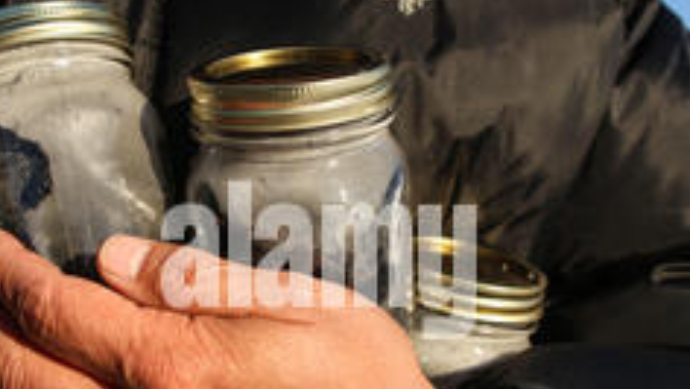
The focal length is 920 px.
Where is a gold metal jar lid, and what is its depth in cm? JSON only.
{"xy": [287, 92], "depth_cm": 31.9}
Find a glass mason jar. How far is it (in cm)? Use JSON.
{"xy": [51, 130], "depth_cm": 32.6}
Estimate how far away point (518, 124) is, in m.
0.41
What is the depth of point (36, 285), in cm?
31.8
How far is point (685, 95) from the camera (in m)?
0.44
